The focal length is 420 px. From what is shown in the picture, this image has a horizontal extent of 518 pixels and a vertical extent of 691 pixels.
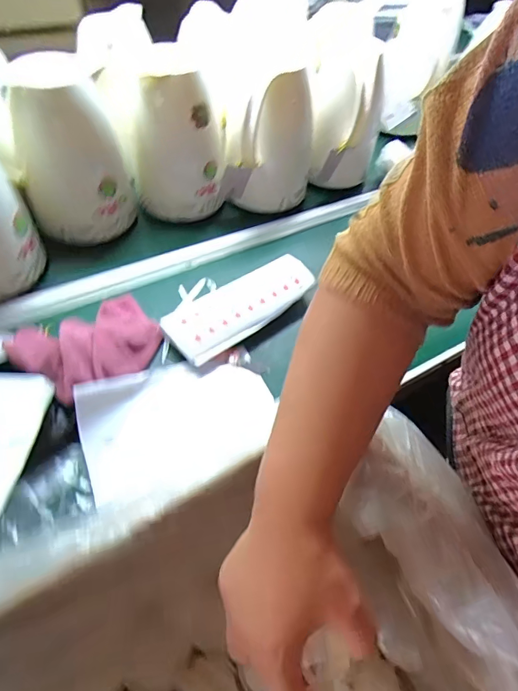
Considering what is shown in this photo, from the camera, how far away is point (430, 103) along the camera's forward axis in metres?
0.246

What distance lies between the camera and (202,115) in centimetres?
62.8

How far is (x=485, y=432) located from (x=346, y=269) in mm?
187

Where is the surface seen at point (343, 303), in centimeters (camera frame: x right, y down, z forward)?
(6.2, -3.0, 30.4)

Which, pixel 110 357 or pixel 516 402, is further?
pixel 110 357

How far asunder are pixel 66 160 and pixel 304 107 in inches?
15.10

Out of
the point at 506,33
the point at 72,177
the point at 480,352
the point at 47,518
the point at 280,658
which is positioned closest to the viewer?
the point at 506,33

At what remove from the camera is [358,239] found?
310 mm

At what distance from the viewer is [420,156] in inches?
10.26

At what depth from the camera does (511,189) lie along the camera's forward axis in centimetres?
22.3

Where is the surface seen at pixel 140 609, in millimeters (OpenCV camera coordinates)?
(-97, 216, 339)

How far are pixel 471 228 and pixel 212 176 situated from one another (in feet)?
1.804

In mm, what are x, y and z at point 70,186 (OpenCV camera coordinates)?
(-298, -252, 657)

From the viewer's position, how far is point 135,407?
0.500 m

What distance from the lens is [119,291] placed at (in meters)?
0.636

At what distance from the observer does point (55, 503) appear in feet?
1.423

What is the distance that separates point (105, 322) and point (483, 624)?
49.5 centimetres

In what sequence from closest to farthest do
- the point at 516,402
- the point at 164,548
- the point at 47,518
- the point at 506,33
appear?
the point at 506,33 < the point at 516,402 < the point at 164,548 < the point at 47,518

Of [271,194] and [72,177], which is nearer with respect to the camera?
[72,177]

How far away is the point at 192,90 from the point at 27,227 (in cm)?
31.5

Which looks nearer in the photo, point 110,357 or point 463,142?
point 463,142

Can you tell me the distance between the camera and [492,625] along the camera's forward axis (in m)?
0.269

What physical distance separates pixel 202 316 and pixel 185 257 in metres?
0.152
